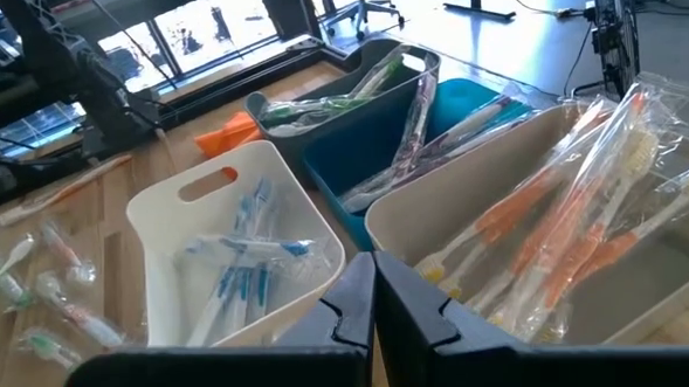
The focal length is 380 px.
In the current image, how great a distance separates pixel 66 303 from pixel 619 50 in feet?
6.148

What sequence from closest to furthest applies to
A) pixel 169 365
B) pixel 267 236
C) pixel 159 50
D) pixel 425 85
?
pixel 169 365, pixel 267 236, pixel 425 85, pixel 159 50

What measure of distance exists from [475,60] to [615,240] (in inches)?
99.31

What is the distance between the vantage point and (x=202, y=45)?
3.320 metres

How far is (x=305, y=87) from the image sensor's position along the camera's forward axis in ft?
2.057

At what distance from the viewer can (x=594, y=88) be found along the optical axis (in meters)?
1.899

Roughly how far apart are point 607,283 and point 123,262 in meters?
0.435

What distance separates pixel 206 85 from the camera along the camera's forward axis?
694 mm

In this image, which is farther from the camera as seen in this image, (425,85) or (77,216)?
(77,216)

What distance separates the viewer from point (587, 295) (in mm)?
249

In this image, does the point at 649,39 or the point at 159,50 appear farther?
the point at 159,50

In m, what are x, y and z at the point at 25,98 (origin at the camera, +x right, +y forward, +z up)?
(-0.698, 0.815, 0.207)

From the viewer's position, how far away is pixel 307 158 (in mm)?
361

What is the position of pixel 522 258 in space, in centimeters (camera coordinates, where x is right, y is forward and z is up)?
(11.3, 23.8, -4.2)

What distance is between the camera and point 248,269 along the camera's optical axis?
300 millimetres

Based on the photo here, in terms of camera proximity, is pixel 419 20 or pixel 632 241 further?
pixel 419 20

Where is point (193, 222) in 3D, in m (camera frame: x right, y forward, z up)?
(-0.145, 0.362, -0.028)

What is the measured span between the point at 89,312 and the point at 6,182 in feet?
1.184

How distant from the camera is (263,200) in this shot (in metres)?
0.335

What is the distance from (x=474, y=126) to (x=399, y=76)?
6.36 inches

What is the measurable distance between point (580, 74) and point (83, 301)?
2.389 metres

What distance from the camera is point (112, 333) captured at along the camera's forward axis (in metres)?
0.306

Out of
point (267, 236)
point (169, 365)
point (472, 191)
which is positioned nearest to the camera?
point (169, 365)
